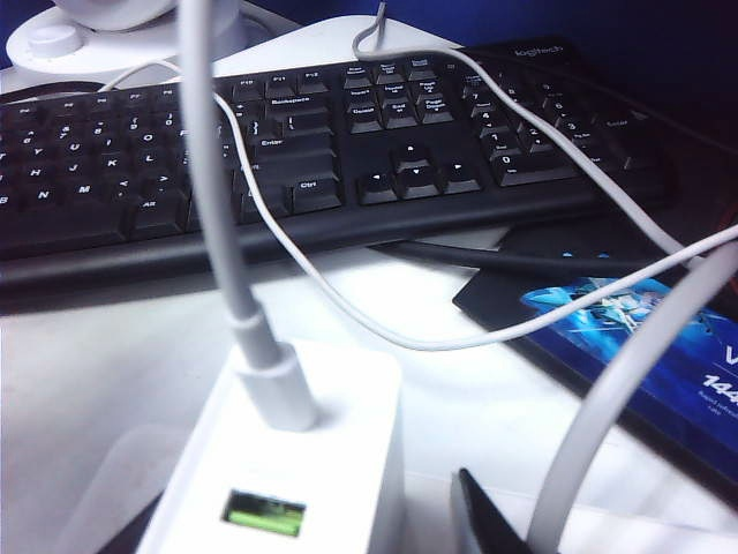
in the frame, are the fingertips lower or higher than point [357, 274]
lower
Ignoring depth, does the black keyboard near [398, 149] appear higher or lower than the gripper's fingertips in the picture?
higher
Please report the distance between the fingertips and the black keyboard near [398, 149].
approximately 19.1 cm
